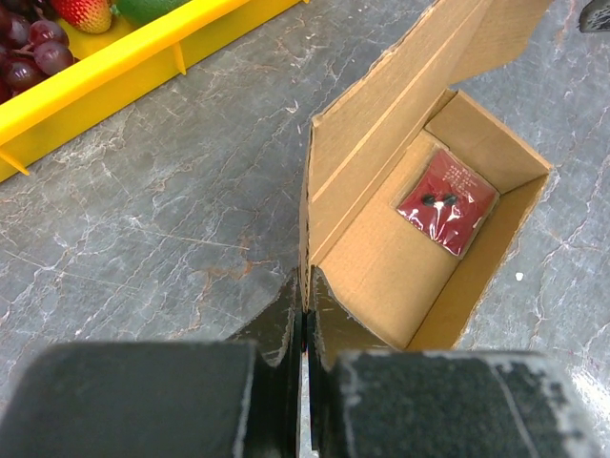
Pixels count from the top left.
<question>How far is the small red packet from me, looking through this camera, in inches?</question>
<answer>11.7 in</answer>
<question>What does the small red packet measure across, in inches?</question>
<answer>2.4 in</answer>
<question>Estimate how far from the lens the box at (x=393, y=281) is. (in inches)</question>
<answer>10.8 in</answer>
